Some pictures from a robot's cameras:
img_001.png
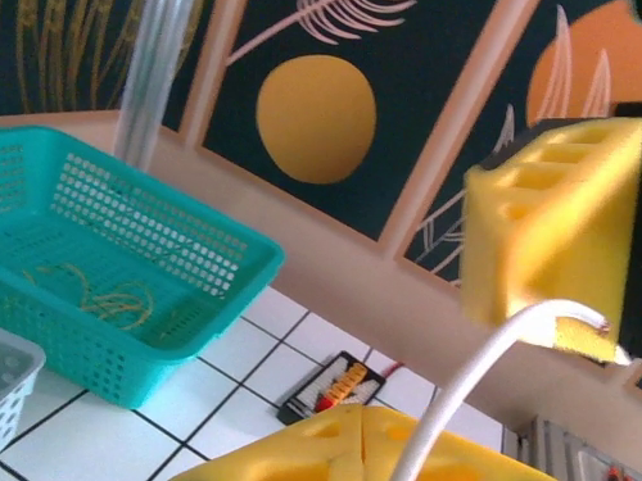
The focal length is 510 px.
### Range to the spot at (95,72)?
0.697 m.

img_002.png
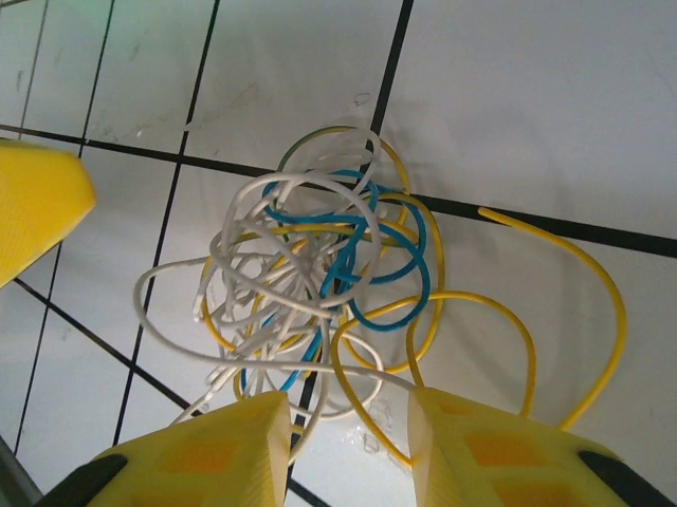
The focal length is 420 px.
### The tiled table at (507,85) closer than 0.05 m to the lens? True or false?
False.

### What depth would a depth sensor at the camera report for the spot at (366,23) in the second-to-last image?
0.649 m.

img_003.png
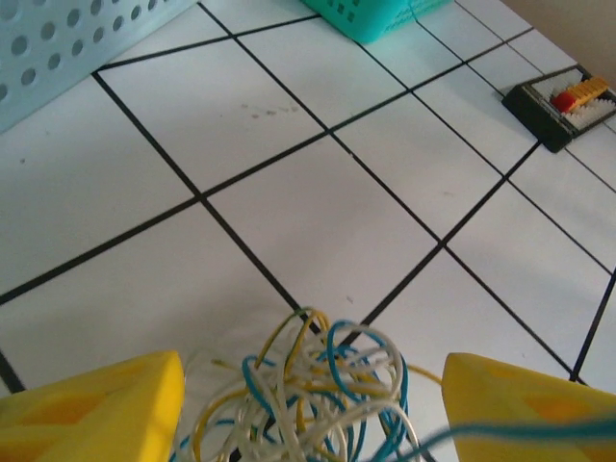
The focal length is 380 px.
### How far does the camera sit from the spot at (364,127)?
0.260 m.

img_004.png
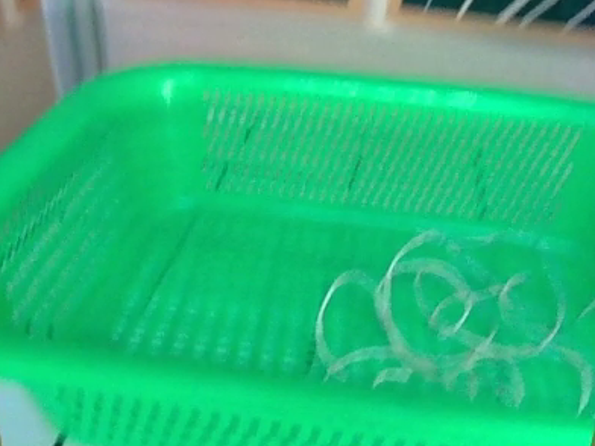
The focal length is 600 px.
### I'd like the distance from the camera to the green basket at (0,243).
0.255 m.

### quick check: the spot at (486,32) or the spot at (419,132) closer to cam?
The spot at (419,132).

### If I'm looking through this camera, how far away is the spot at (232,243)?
0.387 m.

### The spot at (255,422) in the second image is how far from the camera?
0.075 m.

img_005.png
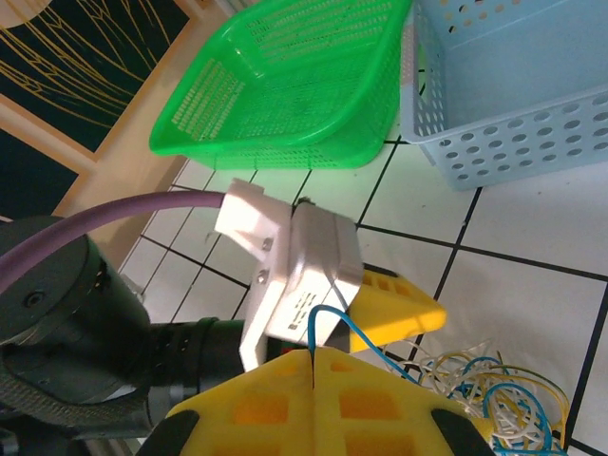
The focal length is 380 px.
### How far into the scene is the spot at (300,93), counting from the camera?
0.537 m.

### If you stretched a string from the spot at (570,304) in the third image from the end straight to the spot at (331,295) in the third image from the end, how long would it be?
0.162 m.

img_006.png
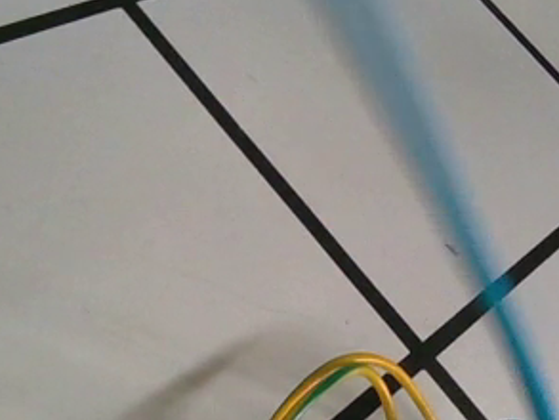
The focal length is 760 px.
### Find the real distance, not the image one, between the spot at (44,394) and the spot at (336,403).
0.050 m.

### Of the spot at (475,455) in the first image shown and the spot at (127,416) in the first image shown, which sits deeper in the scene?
The spot at (127,416) in the first image shown.

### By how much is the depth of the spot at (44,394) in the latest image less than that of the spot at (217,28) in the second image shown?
0.065 m.

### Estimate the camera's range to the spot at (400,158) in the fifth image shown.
0.378 m.

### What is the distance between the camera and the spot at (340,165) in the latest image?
0.166 m.

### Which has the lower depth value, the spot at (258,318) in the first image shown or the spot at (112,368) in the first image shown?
The spot at (112,368) in the first image shown.

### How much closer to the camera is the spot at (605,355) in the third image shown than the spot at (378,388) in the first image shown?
0.371 m.

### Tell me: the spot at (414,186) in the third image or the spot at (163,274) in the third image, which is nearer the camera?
The spot at (163,274) in the third image.

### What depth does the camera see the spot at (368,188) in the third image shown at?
0.231 m.

